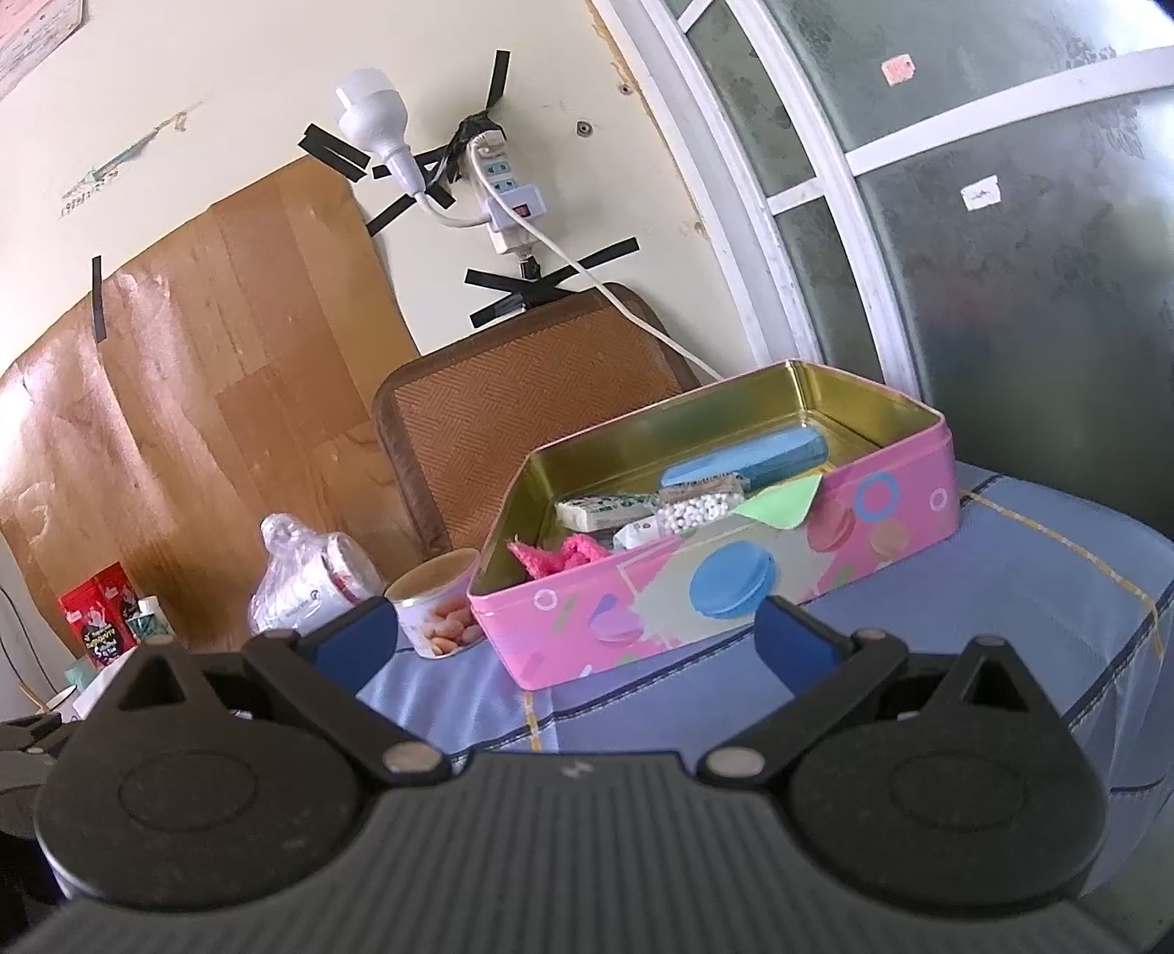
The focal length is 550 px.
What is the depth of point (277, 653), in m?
0.076
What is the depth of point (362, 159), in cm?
56.1
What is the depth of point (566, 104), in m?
0.604
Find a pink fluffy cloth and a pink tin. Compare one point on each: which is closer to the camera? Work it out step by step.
Pink fluffy cloth: at (540, 561), depth ~ 30.6 cm
Pink tin: at (886, 498), depth ~ 25.6 cm
Compare the depths: 25.6 < 30.6
Closer: pink tin
